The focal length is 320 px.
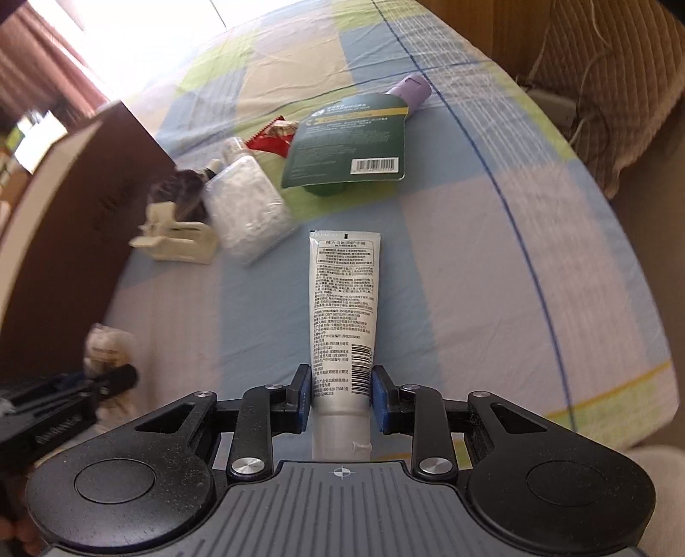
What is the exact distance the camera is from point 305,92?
0.316 metres

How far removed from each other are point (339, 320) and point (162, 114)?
505 millimetres

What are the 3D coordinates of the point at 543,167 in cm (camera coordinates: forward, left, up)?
(20.7, -16.5, 10.5)

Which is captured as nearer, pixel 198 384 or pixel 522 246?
pixel 522 246

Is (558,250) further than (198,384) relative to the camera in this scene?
No

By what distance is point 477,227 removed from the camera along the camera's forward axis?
206 millimetres

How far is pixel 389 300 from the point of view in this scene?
20.5 centimetres

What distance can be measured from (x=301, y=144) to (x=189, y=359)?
193mm

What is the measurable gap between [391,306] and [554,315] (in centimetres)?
10.9

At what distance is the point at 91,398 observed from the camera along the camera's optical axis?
0.138 metres

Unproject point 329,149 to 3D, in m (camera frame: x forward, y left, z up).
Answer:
(0.224, 0.009, 0.111)

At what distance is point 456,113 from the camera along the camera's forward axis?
0.819 feet

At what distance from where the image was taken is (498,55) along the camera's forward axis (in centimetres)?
63.4

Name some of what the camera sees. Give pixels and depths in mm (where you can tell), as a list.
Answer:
- red wrapper [274,135]: 262 mm
- box [64,223]
- silver squeeze tube [343,309]: 146 mm
- lilac bottle [411,90]: 240 mm
- dark green card package [349,144]: 222 mm

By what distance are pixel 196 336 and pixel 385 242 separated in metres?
0.162

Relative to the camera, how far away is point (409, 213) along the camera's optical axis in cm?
22.4

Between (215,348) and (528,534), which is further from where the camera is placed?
(215,348)

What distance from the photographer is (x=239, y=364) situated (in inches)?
8.54
